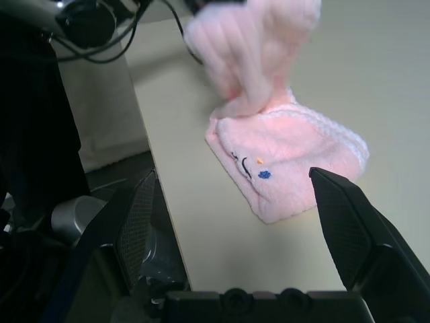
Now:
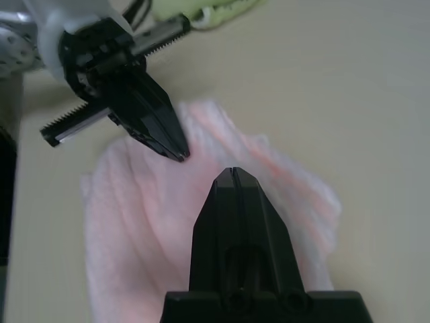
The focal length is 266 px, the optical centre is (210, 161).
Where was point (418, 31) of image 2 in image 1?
[410, 74]
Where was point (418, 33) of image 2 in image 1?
[410, 75]
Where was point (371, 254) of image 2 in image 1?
[368, 179]
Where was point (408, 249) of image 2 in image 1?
[387, 179]
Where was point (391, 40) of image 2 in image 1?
[392, 77]
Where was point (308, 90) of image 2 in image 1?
[336, 99]
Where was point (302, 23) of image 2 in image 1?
[333, 59]
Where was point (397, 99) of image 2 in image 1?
[391, 110]
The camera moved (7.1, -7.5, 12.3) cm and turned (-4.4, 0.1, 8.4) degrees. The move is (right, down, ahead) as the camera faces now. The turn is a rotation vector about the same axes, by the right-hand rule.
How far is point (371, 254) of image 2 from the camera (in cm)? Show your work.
In image 1: (368, 179)
Lens distortion: small
Without the rotation = (368, 179) rotated by (4.4, -0.1, -8.4) degrees = (367, 135)
Parallax in y = 135 - 254 = -119 px
Pixels from centre = 135 - 161 = -26 px
Depth = (focal length · move down - pixels from centre · move ahead) / parallax = (266 · (-7.5) - (-26) · 12.3) / (-119) = (-1995 - (-319.8)) / (-119) = -1675.2 / (-119) = 14.1 cm
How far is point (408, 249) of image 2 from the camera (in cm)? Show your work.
In image 1: (387, 179)
Lens distortion: small
Without the rotation = (387, 179) rotated by (4.4, -0.1, -8.4) degrees = (386, 133)
Parallax in y = 133 - 249 = -116 px
Pixels from centre = 133 - 161 = -28 px
Depth = (focal length · move down - pixels from centre · move ahead) / parallax = (266 · (-7.5) - (-28) · 12.3) / (-116) = (-1995 - (-344.4)) / (-116) = -1650.6 / (-116) = 14.2 cm
